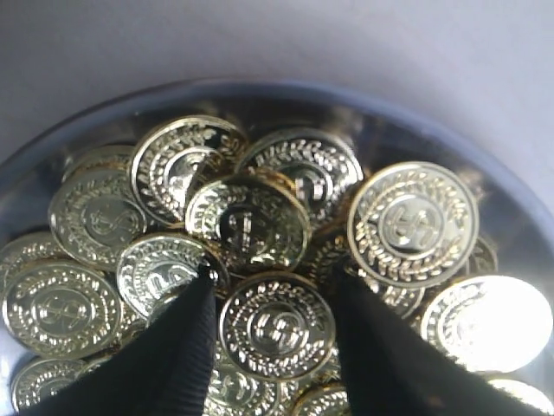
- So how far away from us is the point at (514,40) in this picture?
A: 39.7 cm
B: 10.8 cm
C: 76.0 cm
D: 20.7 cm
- B: 10.8 cm
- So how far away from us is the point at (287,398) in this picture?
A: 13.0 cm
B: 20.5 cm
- A: 13.0 cm
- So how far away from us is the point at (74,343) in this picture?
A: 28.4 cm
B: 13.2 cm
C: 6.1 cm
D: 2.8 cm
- B: 13.2 cm
